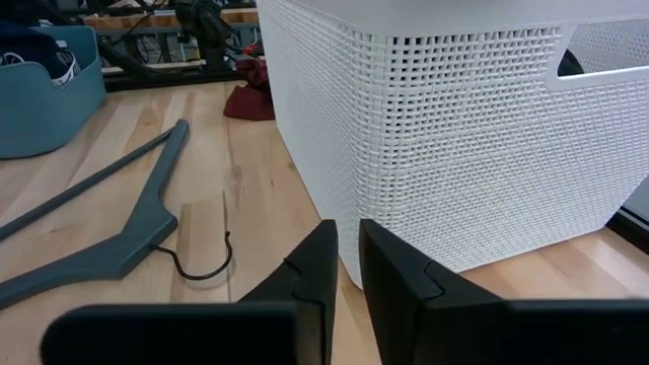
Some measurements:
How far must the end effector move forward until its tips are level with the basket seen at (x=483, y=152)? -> The basket seen at (x=483, y=152) is 3.6 inches ahead.
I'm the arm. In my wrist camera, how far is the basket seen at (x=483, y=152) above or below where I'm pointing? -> Shift 0.2 inches up to line up.
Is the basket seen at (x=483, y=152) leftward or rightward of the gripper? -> From what I can see, right.
